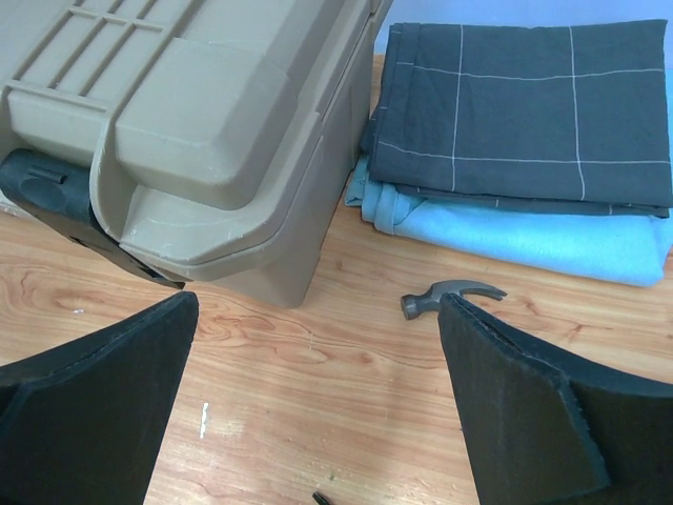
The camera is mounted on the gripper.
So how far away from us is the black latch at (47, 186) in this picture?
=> 174 millimeters.
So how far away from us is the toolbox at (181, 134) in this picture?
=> 165 millimeters.
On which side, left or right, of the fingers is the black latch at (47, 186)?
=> Left.
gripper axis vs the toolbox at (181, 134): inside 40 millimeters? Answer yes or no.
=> No.
